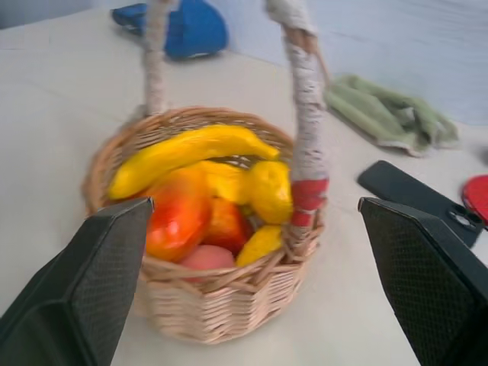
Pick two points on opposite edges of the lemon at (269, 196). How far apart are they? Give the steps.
Actual size ~ 5.9 cm
Endpoints: (266, 160), (272, 223)
Apparent size = sqrt((272 - 266)**2 + (223 - 160)**2) = 63 px
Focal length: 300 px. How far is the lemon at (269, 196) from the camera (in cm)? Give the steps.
Depth = focal length * actual size / apparent size = 300 * 5.9 / 63 = 28.1 cm
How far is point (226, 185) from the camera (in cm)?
27.8
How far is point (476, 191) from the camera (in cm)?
40.8
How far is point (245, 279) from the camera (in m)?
0.175
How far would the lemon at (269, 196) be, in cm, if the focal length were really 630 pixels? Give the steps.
Depth = focal length * actual size / apparent size = 630 * 5.9 / 63 = 59.0 cm
